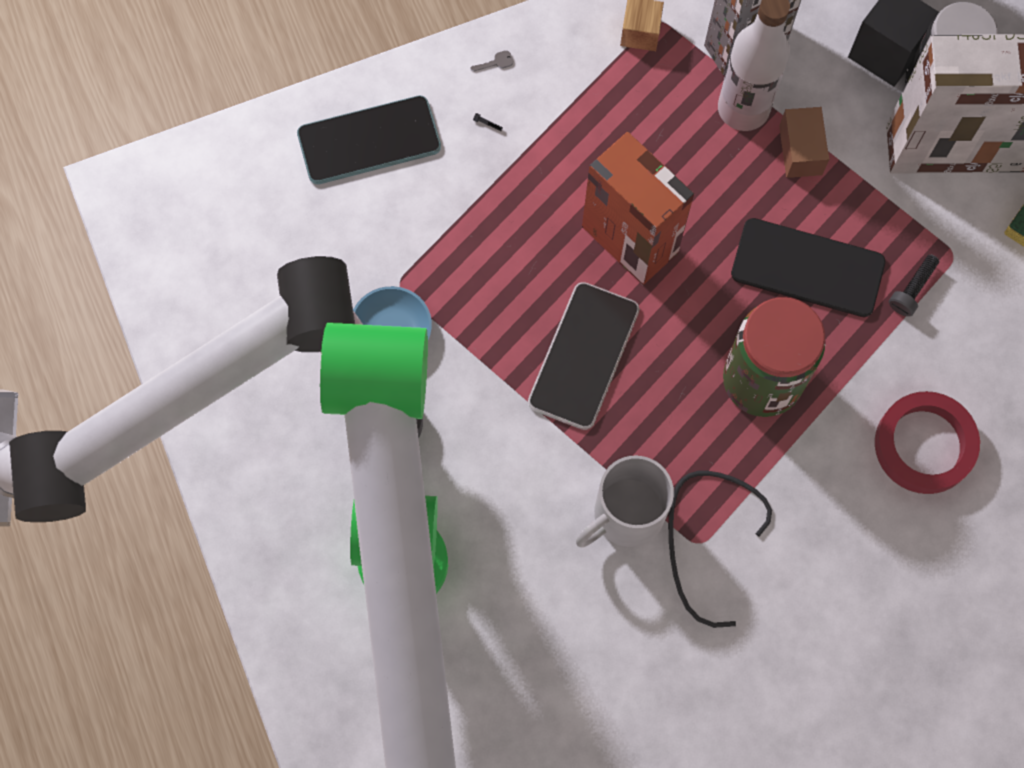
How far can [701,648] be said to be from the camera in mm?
1788

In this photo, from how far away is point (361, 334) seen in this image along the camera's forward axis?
1.323 meters

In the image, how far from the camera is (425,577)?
4.388 feet

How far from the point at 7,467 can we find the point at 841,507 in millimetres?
858

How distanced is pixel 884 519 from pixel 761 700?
23.5 cm

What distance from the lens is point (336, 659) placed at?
1782 millimetres

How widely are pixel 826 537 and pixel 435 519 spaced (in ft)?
1.455

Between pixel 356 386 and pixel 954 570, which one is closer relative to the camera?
pixel 356 386

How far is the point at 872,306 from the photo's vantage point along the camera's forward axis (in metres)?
1.890

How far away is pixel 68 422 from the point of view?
2.800m

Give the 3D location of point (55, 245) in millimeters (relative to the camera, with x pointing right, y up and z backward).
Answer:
(-765, 232, -2890)

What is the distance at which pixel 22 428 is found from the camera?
110.11 inches

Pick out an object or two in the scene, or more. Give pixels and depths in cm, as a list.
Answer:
- block (804, 142): 190.9 cm
- mug (630, 502): 182.8 cm

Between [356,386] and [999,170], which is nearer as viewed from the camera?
[356,386]

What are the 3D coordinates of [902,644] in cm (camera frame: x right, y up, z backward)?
(40.6, -27.1, -179.1)

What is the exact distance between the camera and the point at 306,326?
4.722 feet

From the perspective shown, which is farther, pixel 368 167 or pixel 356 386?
pixel 368 167

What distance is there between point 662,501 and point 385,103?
55.5 centimetres
